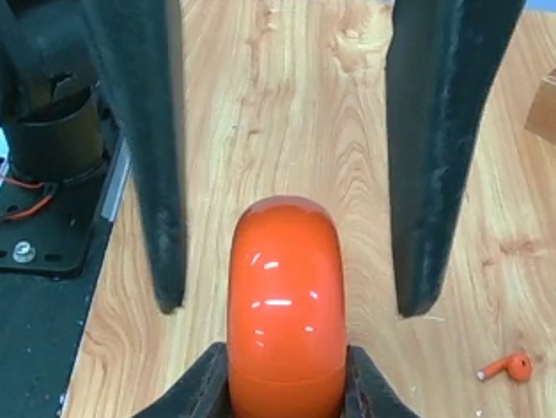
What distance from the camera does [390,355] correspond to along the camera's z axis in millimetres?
409

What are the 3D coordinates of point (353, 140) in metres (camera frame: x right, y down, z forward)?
(0.060, -0.053, 0.547)

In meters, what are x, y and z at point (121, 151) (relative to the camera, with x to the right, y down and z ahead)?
(-0.117, -0.042, 0.533)

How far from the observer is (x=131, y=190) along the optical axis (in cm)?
50.3

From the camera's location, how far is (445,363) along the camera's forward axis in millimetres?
406

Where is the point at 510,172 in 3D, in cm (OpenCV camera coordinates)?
(18.0, -2.8, 52.7)

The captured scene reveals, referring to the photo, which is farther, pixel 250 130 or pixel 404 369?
pixel 250 130

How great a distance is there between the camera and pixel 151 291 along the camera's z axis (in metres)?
0.439

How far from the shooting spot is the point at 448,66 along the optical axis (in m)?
0.116

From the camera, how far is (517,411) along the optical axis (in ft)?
1.259

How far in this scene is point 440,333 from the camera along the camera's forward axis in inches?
16.55

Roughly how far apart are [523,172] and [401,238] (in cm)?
42.7

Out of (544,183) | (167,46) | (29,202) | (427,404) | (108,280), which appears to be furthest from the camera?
(544,183)

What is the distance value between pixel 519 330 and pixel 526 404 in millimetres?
53

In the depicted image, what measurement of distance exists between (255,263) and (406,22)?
0.198ft

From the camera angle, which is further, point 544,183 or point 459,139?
point 544,183

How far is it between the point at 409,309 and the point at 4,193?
1.352 feet

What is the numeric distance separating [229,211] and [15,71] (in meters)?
0.167

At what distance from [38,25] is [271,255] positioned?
31.9 centimetres

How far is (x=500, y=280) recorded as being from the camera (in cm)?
45.1

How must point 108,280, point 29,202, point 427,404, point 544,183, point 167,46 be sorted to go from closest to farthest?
point 167,46, point 427,404, point 108,280, point 29,202, point 544,183

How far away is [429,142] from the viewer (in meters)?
0.121

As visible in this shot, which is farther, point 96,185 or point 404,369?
point 96,185
